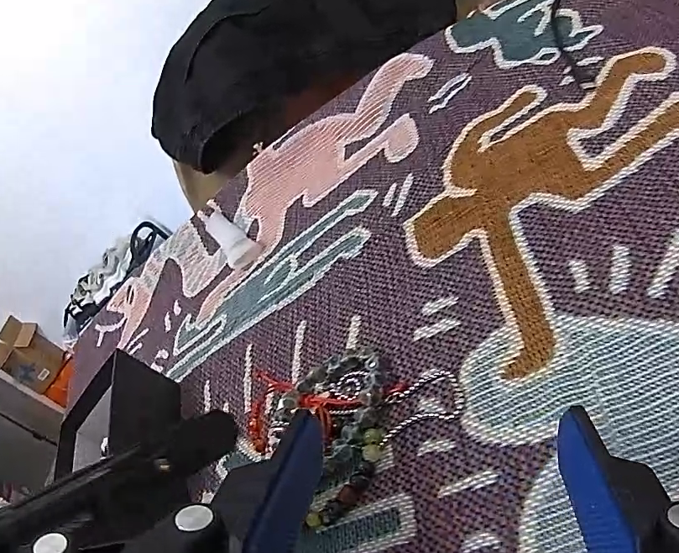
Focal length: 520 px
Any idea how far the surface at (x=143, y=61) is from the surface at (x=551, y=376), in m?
around 1.788 m

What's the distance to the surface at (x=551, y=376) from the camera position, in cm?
around 18.2 cm

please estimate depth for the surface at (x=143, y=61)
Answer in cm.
around 159.3 cm

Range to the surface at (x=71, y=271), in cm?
around 216.7 cm

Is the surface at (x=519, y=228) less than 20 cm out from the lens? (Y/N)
N

